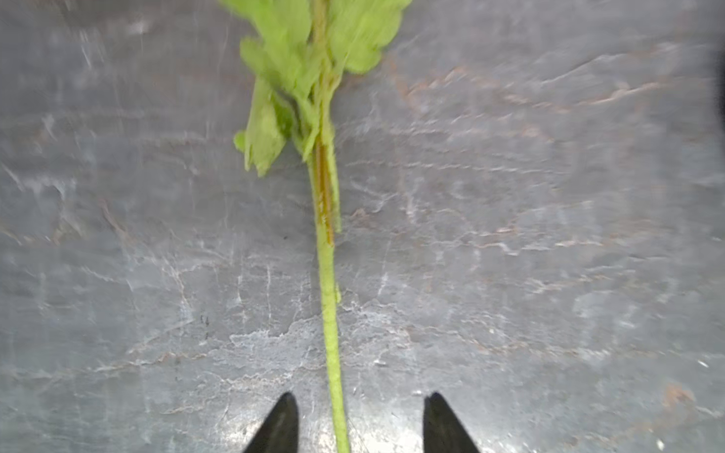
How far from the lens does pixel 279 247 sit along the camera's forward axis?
0.587 ft

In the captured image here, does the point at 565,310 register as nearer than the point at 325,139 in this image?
No

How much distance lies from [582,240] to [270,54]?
0.650 feet

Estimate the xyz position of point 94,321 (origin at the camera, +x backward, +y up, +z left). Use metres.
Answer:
(-0.170, -0.045, 0.137)

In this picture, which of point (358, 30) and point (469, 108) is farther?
point (469, 108)

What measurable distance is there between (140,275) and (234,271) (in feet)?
0.15

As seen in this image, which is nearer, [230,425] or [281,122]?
[281,122]

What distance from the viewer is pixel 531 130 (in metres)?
0.19

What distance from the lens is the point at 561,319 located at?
0.20m

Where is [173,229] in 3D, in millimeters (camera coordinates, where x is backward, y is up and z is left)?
(-174, -1, 99)

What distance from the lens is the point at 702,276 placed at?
204 mm

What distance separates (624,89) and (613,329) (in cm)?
13.6

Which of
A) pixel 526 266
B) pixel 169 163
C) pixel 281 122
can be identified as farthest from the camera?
pixel 526 266

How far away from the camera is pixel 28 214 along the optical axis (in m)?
0.17

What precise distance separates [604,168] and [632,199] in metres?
0.03

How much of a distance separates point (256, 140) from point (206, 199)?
0.148 ft

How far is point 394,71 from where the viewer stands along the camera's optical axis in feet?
0.60

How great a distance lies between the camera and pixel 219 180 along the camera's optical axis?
176mm

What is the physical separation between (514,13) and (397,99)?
86 millimetres

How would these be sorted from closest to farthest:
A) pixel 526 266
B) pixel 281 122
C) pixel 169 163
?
pixel 281 122 → pixel 169 163 → pixel 526 266

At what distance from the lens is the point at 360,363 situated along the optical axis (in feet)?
0.60

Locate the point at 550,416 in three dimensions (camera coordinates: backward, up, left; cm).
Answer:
(-19.5, -10.3, -10.9)

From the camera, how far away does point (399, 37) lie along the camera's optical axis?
0.18m
